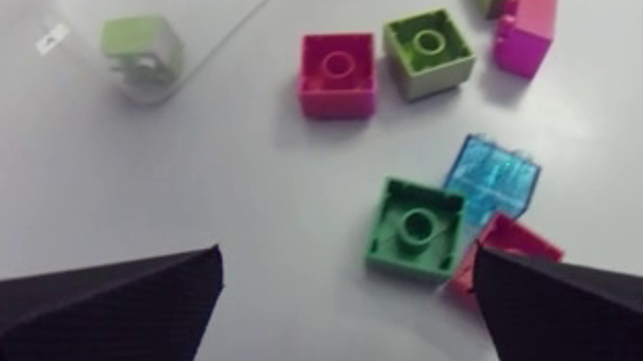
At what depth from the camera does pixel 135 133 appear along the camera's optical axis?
8.28 inches

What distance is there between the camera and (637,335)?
4.9 centimetres

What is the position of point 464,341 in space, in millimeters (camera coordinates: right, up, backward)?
(54, -63, -166)

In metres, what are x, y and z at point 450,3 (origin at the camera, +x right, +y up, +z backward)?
(0.068, 0.094, -0.227)

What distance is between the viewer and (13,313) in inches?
1.87

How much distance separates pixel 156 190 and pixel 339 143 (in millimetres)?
85

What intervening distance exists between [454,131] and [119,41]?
0.512ft

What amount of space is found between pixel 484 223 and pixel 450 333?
0.045m

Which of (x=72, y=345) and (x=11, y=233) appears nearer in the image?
(x=72, y=345)

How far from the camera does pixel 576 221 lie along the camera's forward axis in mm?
179

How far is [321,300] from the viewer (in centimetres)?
17.7

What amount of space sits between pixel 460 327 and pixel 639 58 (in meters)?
0.179

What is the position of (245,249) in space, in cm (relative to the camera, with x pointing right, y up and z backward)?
(-3.1, -2.9, -18.6)

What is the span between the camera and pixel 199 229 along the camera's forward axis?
0.191m

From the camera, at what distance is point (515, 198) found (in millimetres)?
159

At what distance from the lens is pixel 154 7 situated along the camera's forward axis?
0.241 m

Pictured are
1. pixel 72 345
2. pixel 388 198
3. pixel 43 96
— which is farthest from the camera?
pixel 43 96

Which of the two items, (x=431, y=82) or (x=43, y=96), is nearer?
(x=431, y=82)

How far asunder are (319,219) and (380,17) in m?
0.111

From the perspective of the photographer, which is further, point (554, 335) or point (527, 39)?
point (527, 39)

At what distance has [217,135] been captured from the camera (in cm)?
20.6

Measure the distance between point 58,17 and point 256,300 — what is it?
0.217m

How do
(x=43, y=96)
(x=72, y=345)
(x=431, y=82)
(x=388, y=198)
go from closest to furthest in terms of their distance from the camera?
1. (x=72, y=345)
2. (x=388, y=198)
3. (x=431, y=82)
4. (x=43, y=96)
